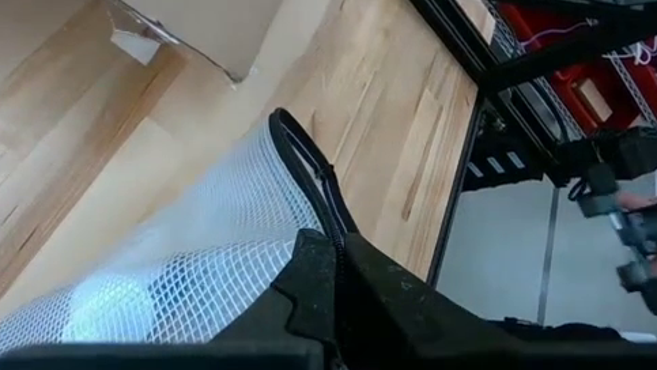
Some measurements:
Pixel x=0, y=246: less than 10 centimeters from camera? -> Nope
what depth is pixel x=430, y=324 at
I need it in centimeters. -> ~6.4 centimeters
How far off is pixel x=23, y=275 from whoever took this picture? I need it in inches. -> ~11.3 inches
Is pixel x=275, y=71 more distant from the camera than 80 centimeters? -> Nope
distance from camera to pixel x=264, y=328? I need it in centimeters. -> ~6.1 centimeters
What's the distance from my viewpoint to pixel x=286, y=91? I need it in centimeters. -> ~47.5 centimeters
